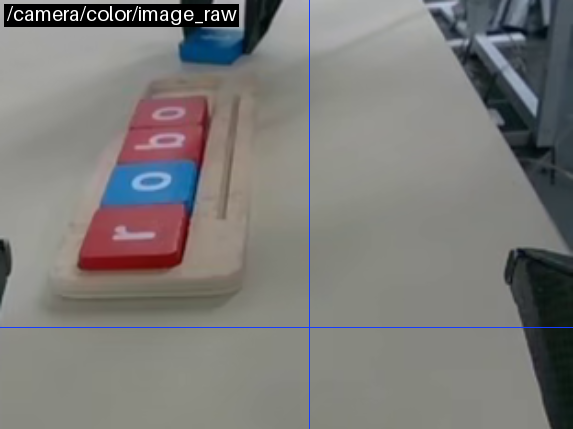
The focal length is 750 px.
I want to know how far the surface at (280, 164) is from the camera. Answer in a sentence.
In this image, the depth of the surface at (280, 164) is roughly 11.1 inches.
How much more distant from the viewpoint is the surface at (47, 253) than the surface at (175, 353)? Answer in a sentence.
The surface at (47, 253) is farther from the camera than the surface at (175, 353) by 1.7 inches.
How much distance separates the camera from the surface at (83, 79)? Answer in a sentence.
Looking through the camera, the surface at (83, 79) is about 14.5 inches away.
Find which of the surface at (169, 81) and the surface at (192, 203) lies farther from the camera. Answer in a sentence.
Comparing the surface at (169, 81) with the surface at (192, 203), the object at greater depth is the surface at (169, 81).
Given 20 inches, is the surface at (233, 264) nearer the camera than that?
yep
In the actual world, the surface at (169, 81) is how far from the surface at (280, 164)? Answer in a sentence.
The straight-line distance between the surface at (169, 81) and the surface at (280, 164) is 3.6 inches.
